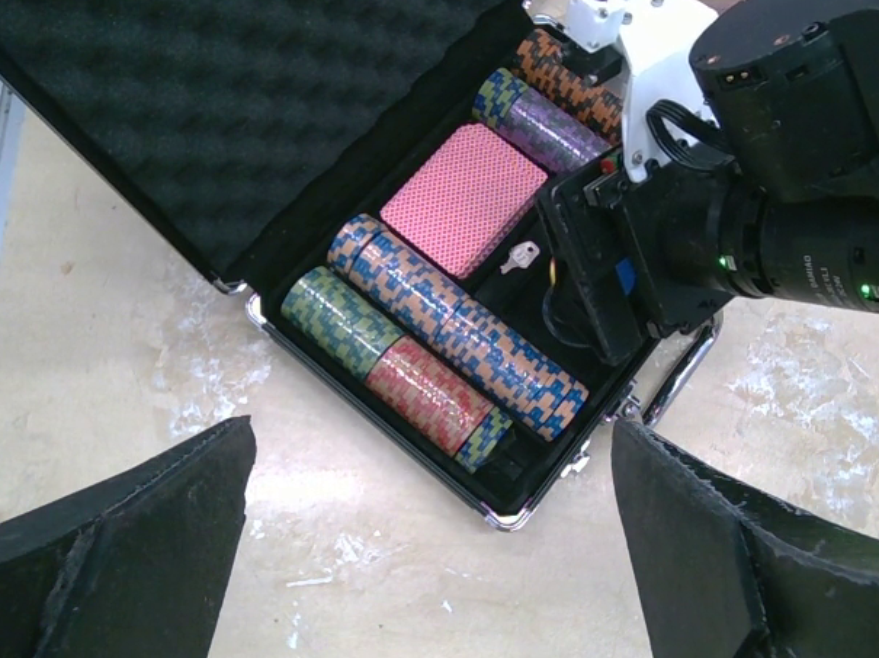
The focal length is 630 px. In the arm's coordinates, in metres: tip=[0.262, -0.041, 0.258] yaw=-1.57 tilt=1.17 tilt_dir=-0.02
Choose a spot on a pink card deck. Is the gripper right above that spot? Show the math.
Pink card deck: pixel (464, 198)
Where the gripper would land: (425, 496)
Error right in the image ≈ 0.021 m
Error up in the image ≈ 0.187 m
Image right, in the arm's axes = (cos(yaw), sin(yaw)) = (cos(-1.57), sin(-1.57)) = (0.001, -1.000)
Image up, in the arm's axes = (-sin(yaw), cos(yaw)) = (1.000, 0.001)
Move = error right · image right + error up · image up = 0.021 · (0.001, -1.000) + 0.187 · (1.000, 0.001) = (0.187, -0.021) m
Goal = tip + move = (0.262, -0.041) + (0.187, -0.021) = (0.449, -0.062) m
Length of the move = √(0.187² + (-0.021)²) = 0.188 m
Lined up (within 0.02 m)? 0.188 ≥ 0.02, so no
